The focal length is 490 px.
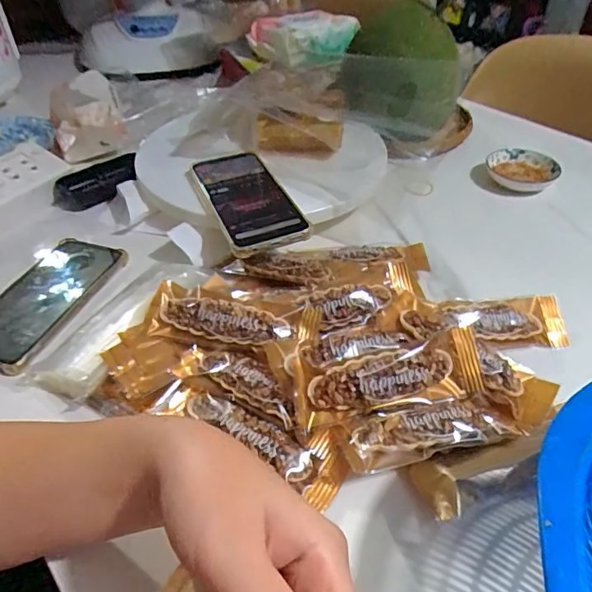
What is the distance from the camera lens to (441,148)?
67.4 cm

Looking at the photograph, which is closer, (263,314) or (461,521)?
(461,521)

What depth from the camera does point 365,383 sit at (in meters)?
0.331

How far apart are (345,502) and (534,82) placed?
86.4cm

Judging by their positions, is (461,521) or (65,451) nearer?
(65,451)

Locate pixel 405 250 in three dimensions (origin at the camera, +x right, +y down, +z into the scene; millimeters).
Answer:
(112, -47, 492)

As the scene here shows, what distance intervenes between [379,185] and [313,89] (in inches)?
6.20

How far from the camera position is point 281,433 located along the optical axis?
1.094 feet

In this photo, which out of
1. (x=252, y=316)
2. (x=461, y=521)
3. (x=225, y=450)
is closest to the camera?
(x=225, y=450)

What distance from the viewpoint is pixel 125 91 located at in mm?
876

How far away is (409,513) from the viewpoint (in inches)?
12.25

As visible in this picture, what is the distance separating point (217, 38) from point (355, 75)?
0.402 m

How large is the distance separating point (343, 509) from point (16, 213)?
489 millimetres

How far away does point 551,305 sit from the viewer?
0.422 m

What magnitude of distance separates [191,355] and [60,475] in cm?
14.4

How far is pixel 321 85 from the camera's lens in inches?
24.13

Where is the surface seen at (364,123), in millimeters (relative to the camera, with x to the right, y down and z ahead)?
(83, -211, 590)

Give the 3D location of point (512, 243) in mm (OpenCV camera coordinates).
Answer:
(275, -67, 609)

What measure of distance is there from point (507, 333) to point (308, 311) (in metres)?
0.167

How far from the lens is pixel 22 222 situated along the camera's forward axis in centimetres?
56.4

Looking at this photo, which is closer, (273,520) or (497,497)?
(273,520)

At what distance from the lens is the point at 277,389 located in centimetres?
34.9

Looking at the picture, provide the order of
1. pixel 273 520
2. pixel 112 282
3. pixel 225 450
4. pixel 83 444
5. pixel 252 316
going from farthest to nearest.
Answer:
pixel 112 282 → pixel 252 316 → pixel 83 444 → pixel 225 450 → pixel 273 520
